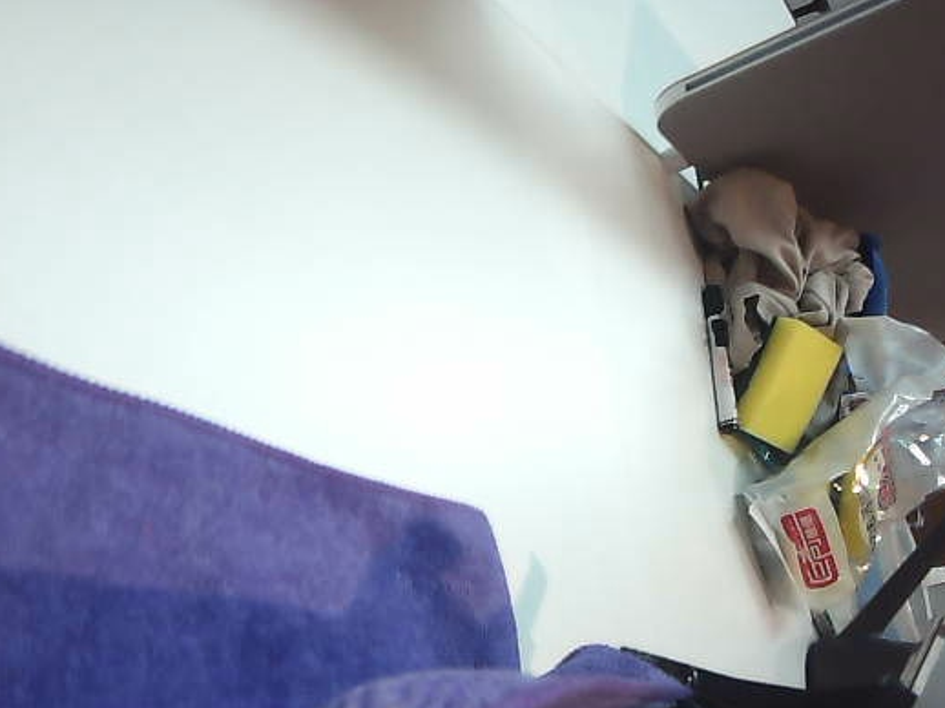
<question>How long is the yellow sponge in reality? Measure in cm.</question>
<answer>10.0 centimeters</answer>
<question>Tell me the distance between the camera and the cloth at 778,261. Measure in cm.</question>
<answer>72.3 centimeters</answer>
<question>I'd like the distance from the camera to the yellow sponge. Measure in cm.</question>
<answer>70.3 centimeters</answer>
